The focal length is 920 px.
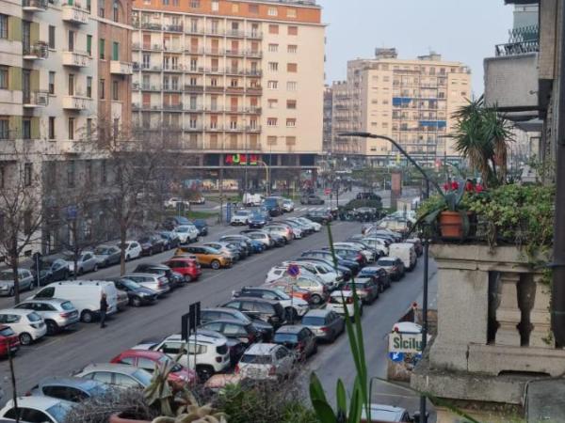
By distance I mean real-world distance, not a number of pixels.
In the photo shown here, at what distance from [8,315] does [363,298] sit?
45.9ft

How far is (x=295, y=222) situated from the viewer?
199 ft

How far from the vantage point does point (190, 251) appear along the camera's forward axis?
44531 millimetres

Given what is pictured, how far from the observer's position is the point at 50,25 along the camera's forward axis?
148 feet

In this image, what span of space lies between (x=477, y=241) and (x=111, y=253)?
38.8 m

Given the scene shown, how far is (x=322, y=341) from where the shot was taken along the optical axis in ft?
92.3

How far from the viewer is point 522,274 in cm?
631

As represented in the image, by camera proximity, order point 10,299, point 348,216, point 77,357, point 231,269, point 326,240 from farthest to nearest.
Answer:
point 348,216, point 326,240, point 231,269, point 10,299, point 77,357

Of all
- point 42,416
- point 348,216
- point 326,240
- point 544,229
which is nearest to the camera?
point 544,229

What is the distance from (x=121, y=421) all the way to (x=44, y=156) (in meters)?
37.4

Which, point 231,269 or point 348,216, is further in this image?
point 348,216

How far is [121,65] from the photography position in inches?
2085

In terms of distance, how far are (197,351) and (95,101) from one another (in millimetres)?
29950

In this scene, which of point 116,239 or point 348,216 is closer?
point 116,239

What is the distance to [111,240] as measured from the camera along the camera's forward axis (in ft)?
142

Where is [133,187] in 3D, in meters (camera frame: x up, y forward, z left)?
(1.06, 40.53, 6.58)

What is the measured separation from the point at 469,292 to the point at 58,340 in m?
23.3

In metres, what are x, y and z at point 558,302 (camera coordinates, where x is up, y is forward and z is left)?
(-0.48, 4.81, -1.45)

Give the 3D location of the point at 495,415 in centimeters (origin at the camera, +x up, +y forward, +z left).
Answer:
(-136, 614, -143)

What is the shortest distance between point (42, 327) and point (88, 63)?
81.8 ft

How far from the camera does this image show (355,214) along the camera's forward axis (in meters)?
72.7

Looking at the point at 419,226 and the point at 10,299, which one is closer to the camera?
the point at 419,226

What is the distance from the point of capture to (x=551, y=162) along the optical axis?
28.2 feet
